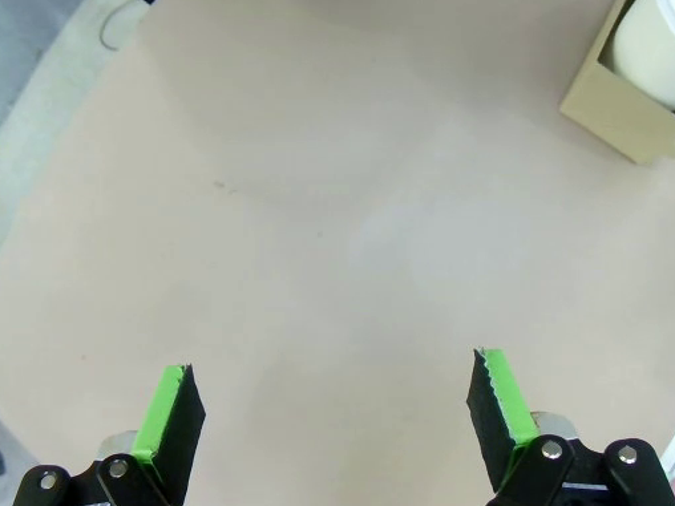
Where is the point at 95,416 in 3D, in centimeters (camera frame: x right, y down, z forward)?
(-21.6, 14.7, 37.6)

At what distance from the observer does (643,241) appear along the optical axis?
0.339 metres

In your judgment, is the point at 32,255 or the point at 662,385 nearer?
the point at 662,385

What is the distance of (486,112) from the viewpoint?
361mm

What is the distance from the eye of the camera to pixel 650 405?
1.075ft

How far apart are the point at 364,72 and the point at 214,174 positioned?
0.488 feet

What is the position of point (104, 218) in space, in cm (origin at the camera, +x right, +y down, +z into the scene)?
(-20.5, -3.0, 38.9)

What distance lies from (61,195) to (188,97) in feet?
0.497

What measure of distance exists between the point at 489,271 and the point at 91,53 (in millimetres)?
1603

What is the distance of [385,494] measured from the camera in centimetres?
34.5

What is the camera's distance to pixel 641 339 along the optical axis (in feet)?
1.094

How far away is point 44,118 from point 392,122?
155.5cm

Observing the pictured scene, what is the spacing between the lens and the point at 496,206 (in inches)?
13.97

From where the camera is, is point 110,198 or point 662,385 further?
point 110,198

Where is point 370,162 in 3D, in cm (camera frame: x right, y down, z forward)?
(2.5, -7.0, 36.8)

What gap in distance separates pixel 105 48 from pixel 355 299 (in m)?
1.514

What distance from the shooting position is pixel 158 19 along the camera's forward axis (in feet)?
1.313

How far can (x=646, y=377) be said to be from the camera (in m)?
0.330

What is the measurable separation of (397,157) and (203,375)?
0.758ft

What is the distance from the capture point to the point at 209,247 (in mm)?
376
